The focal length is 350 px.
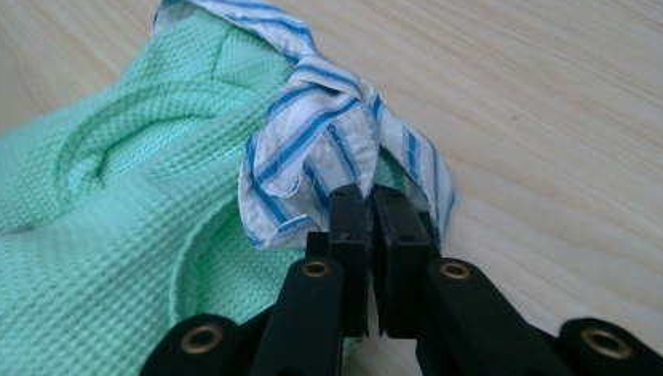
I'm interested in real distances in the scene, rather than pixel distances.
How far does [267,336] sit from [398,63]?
14.2 centimetres

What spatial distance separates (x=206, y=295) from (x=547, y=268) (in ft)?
0.372

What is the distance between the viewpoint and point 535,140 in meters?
0.144

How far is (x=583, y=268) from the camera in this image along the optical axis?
0.122 m

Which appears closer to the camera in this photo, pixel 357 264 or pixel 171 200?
pixel 357 264

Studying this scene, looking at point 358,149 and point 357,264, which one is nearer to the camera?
point 357,264

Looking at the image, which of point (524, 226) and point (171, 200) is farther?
point (524, 226)

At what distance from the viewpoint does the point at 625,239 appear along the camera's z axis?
12.6 cm

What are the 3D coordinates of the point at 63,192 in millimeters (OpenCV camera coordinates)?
(-85, 2, 109)

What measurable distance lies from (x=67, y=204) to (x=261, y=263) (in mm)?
66

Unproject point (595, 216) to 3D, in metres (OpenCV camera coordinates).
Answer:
(0.099, 0.011, 0.130)

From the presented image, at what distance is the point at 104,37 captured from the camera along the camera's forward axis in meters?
0.167

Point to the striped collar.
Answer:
[328,146]

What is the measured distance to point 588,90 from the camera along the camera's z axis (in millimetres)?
155

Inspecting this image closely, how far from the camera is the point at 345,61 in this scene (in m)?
0.162

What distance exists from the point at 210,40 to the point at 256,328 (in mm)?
127

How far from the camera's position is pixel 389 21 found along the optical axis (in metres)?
0.173

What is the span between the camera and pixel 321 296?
60mm
